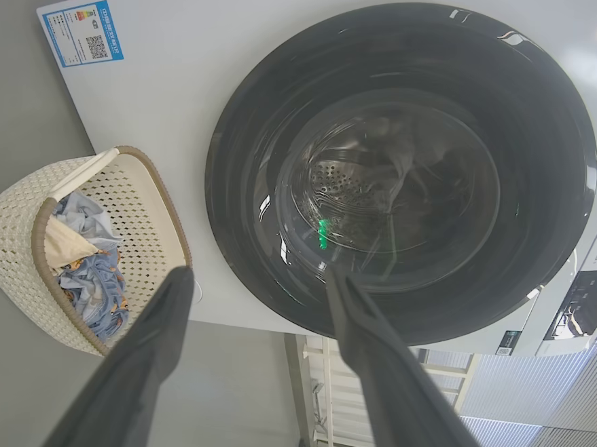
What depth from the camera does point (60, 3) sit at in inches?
14.23

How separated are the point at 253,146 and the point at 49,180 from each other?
23.3 centimetres

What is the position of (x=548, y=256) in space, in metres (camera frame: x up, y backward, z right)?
(-0.041, -0.446, 0.314)

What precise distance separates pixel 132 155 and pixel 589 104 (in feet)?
1.798

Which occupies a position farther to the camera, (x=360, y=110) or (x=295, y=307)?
(x=295, y=307)

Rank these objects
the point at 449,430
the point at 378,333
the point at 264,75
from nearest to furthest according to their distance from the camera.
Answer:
the point at 449,430 < the point at 378,333 < the point at 264,75

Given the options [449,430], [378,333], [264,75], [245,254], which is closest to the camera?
[449,430]

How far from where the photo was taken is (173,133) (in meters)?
0.441

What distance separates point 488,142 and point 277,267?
327mm

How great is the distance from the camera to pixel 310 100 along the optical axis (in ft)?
1.260

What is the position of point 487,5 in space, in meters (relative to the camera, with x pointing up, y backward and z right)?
(0.207, -0.320, 0.179)

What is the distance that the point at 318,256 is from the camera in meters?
0.564

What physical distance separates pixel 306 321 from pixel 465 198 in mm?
299

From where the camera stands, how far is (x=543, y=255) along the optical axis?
1.468ft

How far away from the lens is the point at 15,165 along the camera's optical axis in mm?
398

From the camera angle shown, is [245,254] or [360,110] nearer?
[360,110]

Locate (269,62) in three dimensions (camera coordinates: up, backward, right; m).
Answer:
(0.170, -0.347, -0.030)

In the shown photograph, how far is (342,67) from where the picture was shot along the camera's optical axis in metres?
0.351

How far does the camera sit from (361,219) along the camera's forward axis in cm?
54.1

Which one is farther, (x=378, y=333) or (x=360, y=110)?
(x=360, y=110)

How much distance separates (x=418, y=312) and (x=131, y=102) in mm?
506

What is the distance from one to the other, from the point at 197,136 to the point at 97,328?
31.4 centimetres

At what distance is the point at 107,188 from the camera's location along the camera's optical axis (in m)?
0.480
